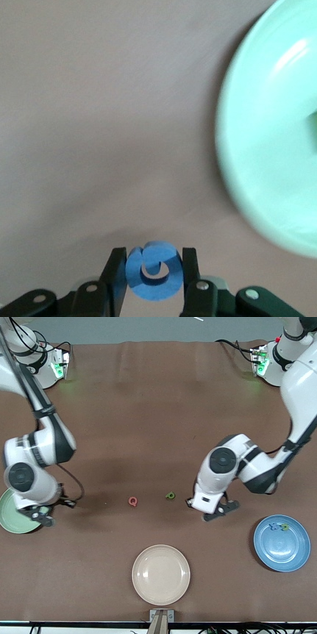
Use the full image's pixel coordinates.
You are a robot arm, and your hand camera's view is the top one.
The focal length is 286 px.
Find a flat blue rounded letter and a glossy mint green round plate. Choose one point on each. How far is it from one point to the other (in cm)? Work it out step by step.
Flat blue rounded letter: at (153, 271), depth ≈ 14.1 cm
Glossy mint green round plate: at (282, 128), depth ≈ 20.4 cm
Gap across the image ≈ 11.7 cm
Depth gap = 20.4 − 14.1 = 6.3 cm
Distance = √(gap across the image² + depth gap²) = √(11.7² + 6.3²) = 13.3 cm
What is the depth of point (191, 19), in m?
0.19
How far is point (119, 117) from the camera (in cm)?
19.9
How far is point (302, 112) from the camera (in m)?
0.20
